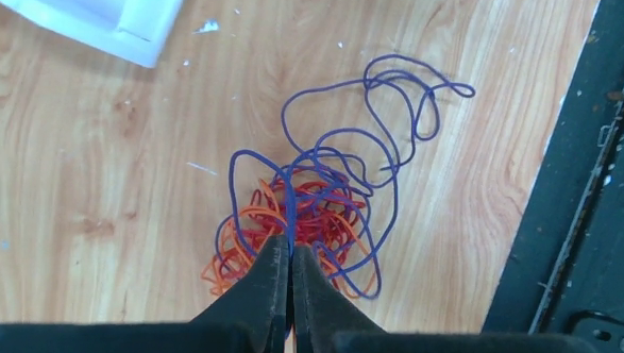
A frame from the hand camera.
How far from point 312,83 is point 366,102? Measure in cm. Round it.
around 4 centimetres
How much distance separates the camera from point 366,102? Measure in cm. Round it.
around 30 centimetres
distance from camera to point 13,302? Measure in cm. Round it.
around 35 centimetres
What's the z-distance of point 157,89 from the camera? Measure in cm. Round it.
around 31 centimetres
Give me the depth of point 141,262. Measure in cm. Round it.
around 33 centimetres
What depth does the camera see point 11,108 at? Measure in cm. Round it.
around 32 centimetres
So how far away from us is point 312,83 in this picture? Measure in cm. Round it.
around 30 centimetres
